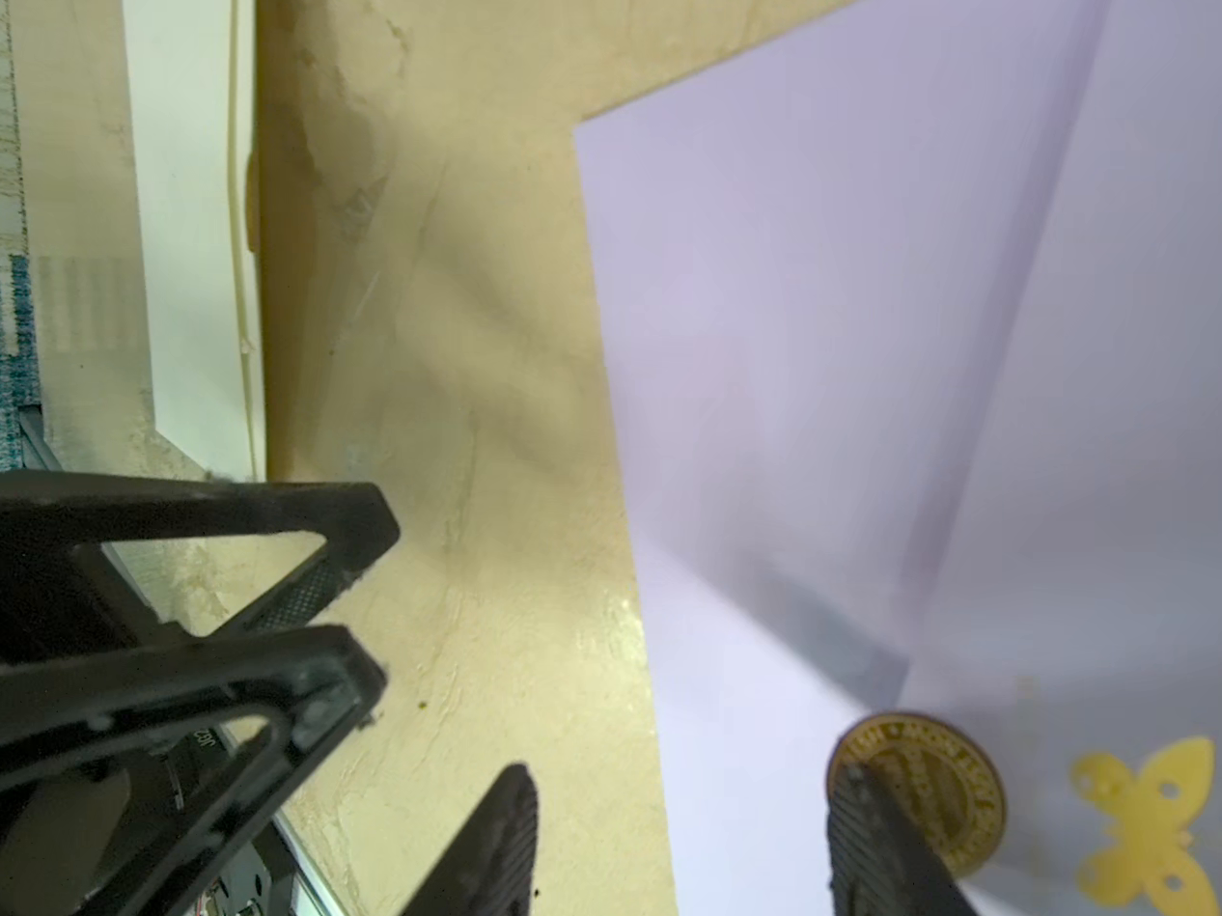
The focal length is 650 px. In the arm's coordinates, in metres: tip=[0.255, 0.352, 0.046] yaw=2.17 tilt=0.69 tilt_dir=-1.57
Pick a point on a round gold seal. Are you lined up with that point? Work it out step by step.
Round gold seal: at (928, 763)
Where the gripper would land if it went straight down: (784, 719)
Gap right in the picture ~ 0.026 m
Gap up in the picture ~ 0.001 m
Picture right, in the arm's axes = (cos(yaw), sin(yaw)) = (cos(2.17), sin(2.17)) = (-0.564, 0.826)
Picture up, in the arm's axes = (-sin(yaw), cos(yaw)) = (-0.826, -0.564)
Move = gap right * picture right + gap up * picture up = 0.026 * (-0.564, 0.826) + 0.001 * (-0.826, -0.564) = (-0.015, 0.021) m
Target = tip + move = (0.255, 0.352) + (-0.015, 0.021) = (0.240, 0.373) m
Length of the move = sqrt((-0.015)**2 + 0.021**2) = 0.026 m
Lined up (within 0.02 m)? 0.026 >= 0.02, so no
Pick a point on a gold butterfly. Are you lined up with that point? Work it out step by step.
Gold butterfly: at (1152, 803)
Where the gripper would land if it went straight down: (784, 719)
Gap right in the picture ~ 0.056 m
Gap up in the picture ~ 0.005 m, ignoring height (the point only appears below the landing spot because of the viewpoint)
Picture right, in the arm's axes = (cos(yaw), sin(yaw)) = (cos(2.17), sin(2.17)) = (-0.564, 0.826)
Picture up, in the arm's axes = (-sin(yaw), cos(yaw)) = (-0.826, -0.564)
Move = gap right * picture right + gap up * picture up = 0.056 * (-0.564, 0.826) + 0.005 * (-0.826, -0.564) = (-0.036, 0.043) m
Target = tip + move = (0.255, 0.352) + (-0.036, 0.043) = (0.219, 0.395) m
Length of the move = sqrt((-0.036)**2 + 0.043**2) = 0.056 m
Lined up (within 0.02 m)? 0.056 >= 0.02, so no
